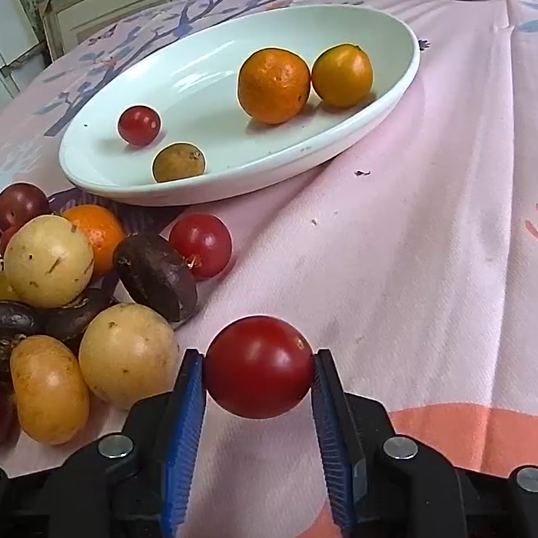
Would you say the cherry tomato is wider than 5 cm? (Y/N)
=> N
